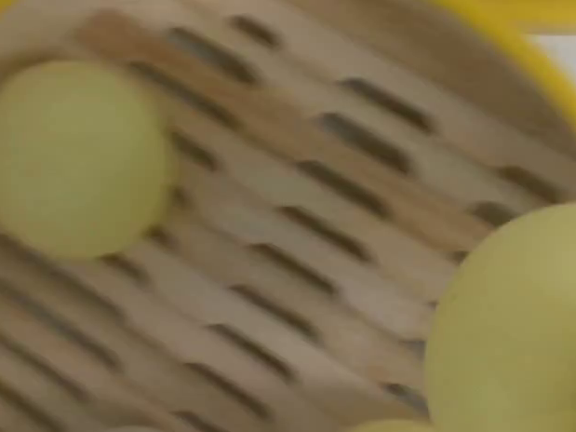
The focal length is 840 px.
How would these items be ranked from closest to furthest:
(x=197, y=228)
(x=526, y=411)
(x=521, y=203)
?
(x=526, y=411), (x=521, y=203), (x=197, y=228)

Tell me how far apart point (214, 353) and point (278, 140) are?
0.213 ft

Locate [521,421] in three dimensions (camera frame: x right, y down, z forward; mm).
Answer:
(34, 30, 124)

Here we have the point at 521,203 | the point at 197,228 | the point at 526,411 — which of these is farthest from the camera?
the point at 197,228

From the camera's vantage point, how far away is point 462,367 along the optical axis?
13.2 cm

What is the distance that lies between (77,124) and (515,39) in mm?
115

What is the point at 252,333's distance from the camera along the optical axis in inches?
9.65

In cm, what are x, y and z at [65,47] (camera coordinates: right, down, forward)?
(-6.6, -5.0, 25.1)

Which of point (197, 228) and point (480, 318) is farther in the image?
point (197, 228)

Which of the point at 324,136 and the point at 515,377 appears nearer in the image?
the point at 515,377

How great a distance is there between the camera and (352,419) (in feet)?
0.777

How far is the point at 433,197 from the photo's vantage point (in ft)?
0.759

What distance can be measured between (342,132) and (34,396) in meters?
0.124

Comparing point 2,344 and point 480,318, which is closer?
point 480,318

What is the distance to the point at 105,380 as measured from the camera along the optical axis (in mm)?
257

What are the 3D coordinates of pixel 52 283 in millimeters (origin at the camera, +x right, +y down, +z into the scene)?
(-72, 21, 262)

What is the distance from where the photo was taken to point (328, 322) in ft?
0.784

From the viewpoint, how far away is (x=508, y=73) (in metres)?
0.218

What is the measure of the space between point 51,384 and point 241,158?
0.300ft

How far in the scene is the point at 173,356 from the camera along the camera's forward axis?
252mm

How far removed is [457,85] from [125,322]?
120 millimetres

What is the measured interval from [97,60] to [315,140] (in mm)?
70

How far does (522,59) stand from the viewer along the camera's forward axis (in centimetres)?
20.8
